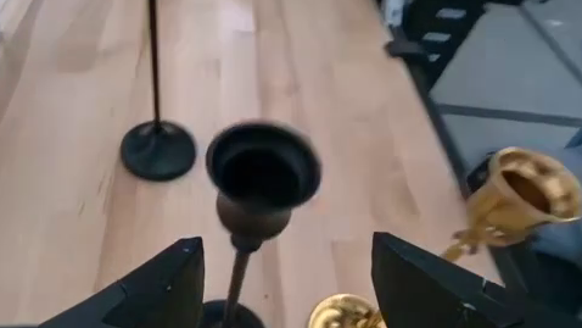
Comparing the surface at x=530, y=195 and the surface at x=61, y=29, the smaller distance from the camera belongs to the surface at x=530, y=195.
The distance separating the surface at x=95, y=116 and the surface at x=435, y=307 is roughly 37.2 centimeters.
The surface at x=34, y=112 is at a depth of 35.5 centimeters.
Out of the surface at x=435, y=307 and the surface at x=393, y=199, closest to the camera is the surface at x=435, y=307.
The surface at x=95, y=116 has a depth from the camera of 37.0 centimeters.
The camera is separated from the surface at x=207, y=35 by 49.2 centimeters.
